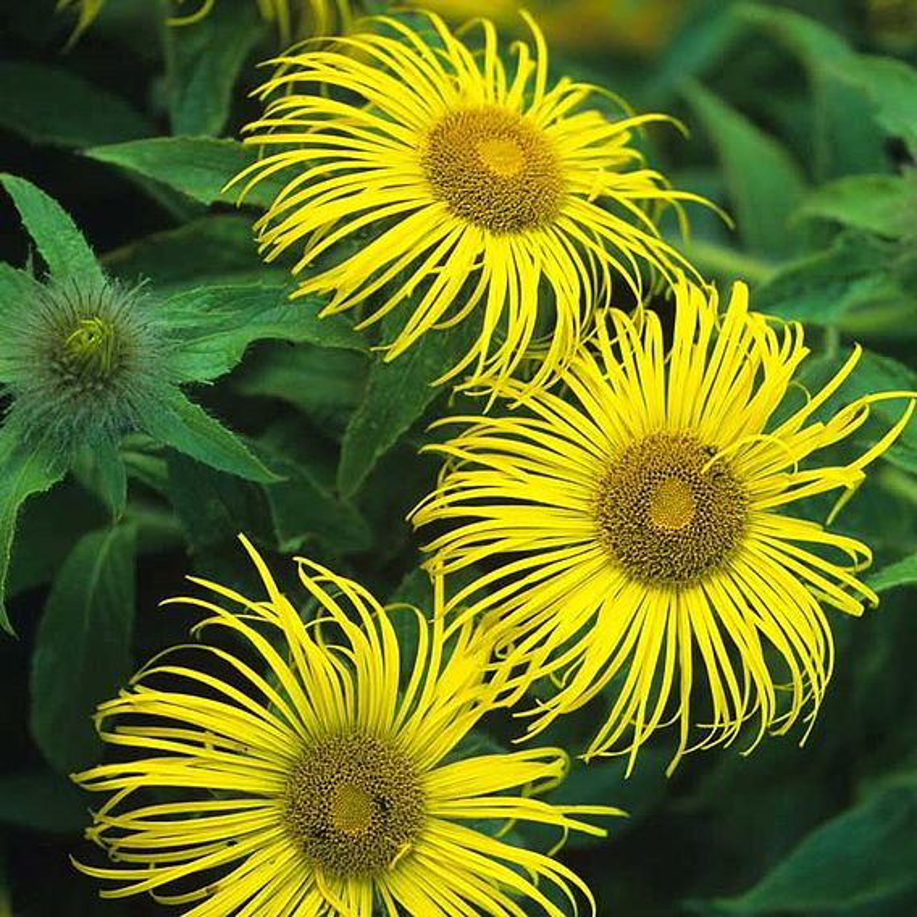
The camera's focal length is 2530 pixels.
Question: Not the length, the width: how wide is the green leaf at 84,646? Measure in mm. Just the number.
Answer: 16

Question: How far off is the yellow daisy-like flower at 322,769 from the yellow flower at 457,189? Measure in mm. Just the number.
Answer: 92

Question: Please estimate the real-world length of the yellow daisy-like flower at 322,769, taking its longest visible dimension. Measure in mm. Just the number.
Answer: 78

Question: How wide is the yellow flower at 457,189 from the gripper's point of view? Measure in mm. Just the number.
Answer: 69

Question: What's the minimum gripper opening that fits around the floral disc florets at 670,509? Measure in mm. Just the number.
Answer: 23

